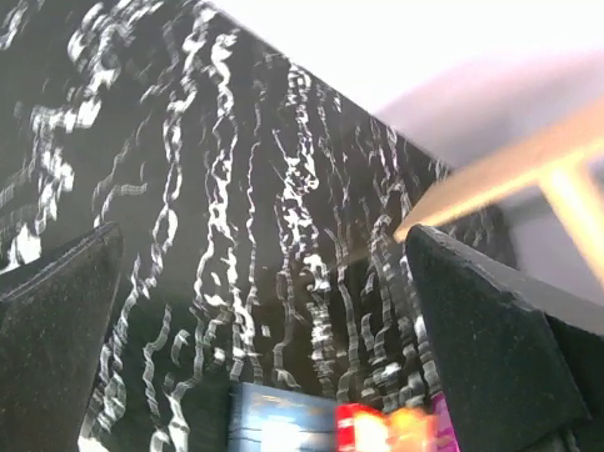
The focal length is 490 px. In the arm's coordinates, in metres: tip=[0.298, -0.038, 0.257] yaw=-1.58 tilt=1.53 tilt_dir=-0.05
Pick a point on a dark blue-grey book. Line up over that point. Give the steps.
Dark blue-grey book: pixel (281, 427)
Where the gripper would land: (16, 386)
Offset right in the picture ≈ 0.206 m
Offset up in the picture ≈ -0.002 m
Picture right, in the arm's axes = (cos(yaw), sin(yaw)) = (cos(-1.58), sin(-1.58)) = (-0.009, -1.000)
Picture up, in the arm's axes = (-sin(yaw), cos(yaw)) = (1.000, -0.009)
Move = offset right × picture right + offset up × picture up = 0.206 × (-0.009, -1.000) + (-0.002) × (1.000, -0.009) = (-0.004, -0.206) m
Target = tip + move = (0.298, -0.038) + (-0.004, -0.206) = (0.294, -0.244) m
Distance to move = √((-0.004)² + (-0.206)²) = 0.206 m
Lined up before moving (within 0.02 m)? 0.206 ≥ 0.02, so no
